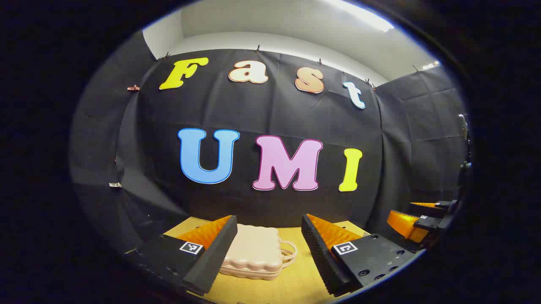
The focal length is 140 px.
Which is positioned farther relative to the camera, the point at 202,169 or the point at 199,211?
the point at 199,211

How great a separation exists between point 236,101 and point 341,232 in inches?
29.19

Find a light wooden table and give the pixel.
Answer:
(296, 282)

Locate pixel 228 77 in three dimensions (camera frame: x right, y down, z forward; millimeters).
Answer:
(-265, -520, 661)

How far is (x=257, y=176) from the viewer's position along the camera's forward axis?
0.673 metres

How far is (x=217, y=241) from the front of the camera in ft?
0.267

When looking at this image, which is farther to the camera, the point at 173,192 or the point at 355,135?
the point at 355,135

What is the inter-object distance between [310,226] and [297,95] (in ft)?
2.566

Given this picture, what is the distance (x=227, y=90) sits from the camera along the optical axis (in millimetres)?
656

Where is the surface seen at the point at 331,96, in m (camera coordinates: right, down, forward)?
(0.389, -0.445, 0.781)

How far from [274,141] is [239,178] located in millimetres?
272

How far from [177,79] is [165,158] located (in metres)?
0.581

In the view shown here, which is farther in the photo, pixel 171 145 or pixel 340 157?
pixel 340 157

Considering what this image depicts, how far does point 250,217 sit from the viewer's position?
71.8 centimetres

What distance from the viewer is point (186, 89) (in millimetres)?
601

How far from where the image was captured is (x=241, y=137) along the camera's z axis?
2.163 ft

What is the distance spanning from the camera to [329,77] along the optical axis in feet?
2.672

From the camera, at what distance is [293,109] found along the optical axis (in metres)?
0.710
